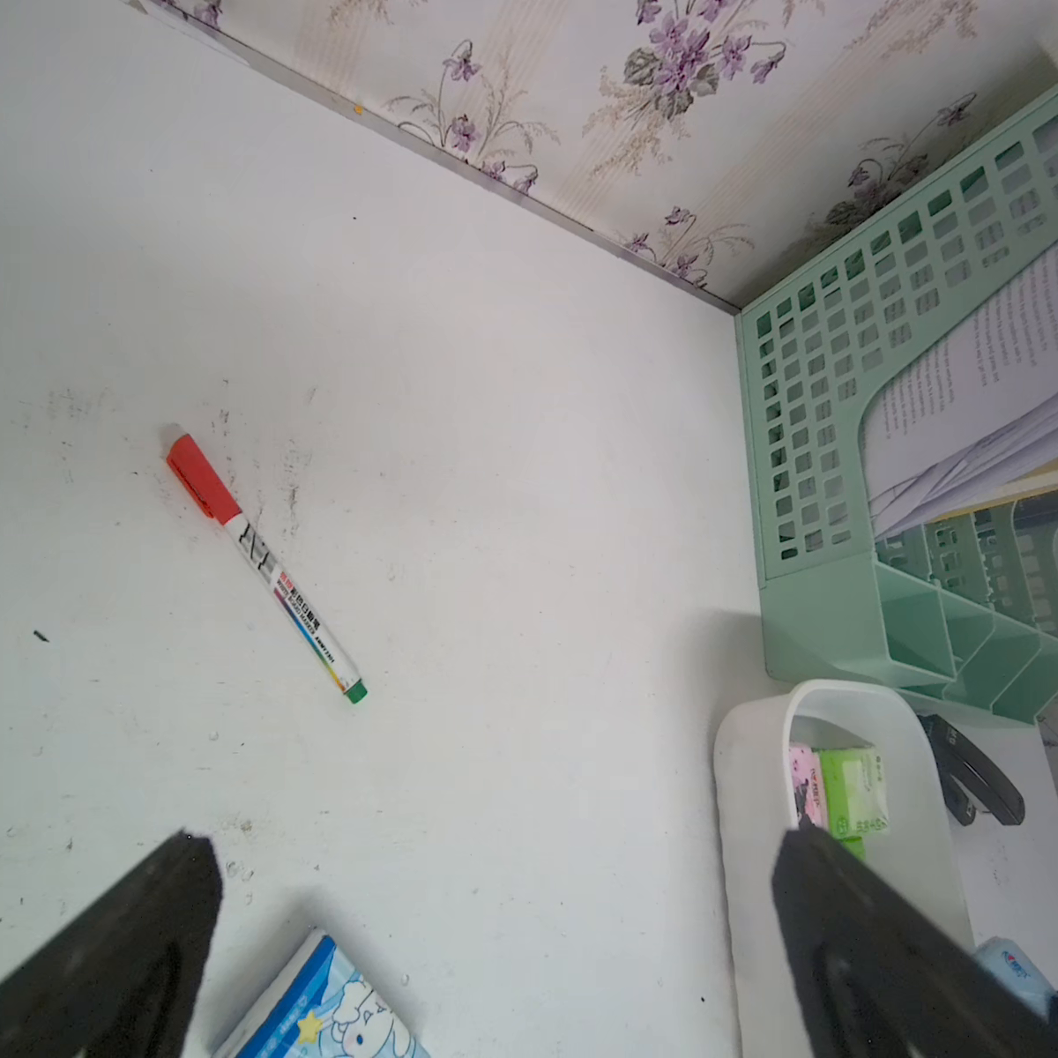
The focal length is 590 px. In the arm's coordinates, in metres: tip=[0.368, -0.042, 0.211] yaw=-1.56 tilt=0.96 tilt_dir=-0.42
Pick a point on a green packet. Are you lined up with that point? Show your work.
Green packet: at (855, 784)
Spot straight below the gripper: (265, 803)
Error right in the picture ~ 0.385 m
Error up in the picture ~ 0.002 m
Picture right, in the arm's axes = (cos(yaw), sin(yaw)) = (cos(-1.56), sin(-1.56)) = (0.011, -1.000)
Picture up, in the arm's axes = (-sin(yaw), cos(yaw)) = (1.000, 0.011)
Move = error right * picture right + error up * picture up = 0.385 * (0.011, -1.000) + 0.002 * (1.000, 0.011) = (0.006, -0.385) m
Target = tip + move = (0.368, -0.042) + (0.006, -0.385) = (0.374, -0.427) m
Length of the move = sqrt(0.006**2 + (-0.385)**2) = 0.385 m
Lined up (within 0.02 m)? 0.385 >= 0.02, so no
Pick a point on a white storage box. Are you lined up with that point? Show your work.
White storage box: at (838, 714)
Spot straight below the gripper: (265, 803)
Error right in the picture ~ 0.393 m
Error up in the picture ~ 0.047 m
Picture right, in the arm's axes = (cos(yaw), sin(yaw)) = (cos(-1.56), sin(-1.56)) = (0.011, -1.000)
Picture up, in the arm's axes = (-sin(yaw), cos(yaw)) = (1.000, 0.011)
Move = error right * picture right + error up * picture up = 0.393 * (0.011, -1.000) + 0.047 * (1.000, 0.011) = (0.051, -0.392) m
Target = tip + move = (0.368, -0.042) + (0.051, -0.392) = (0.419, -0.434) m
Length of the move = sqrt(0.051**2 + (-0.392)**2) = 0.395 m
Lined up (within 0.02 m)? 0.395 >= 0.02, so no
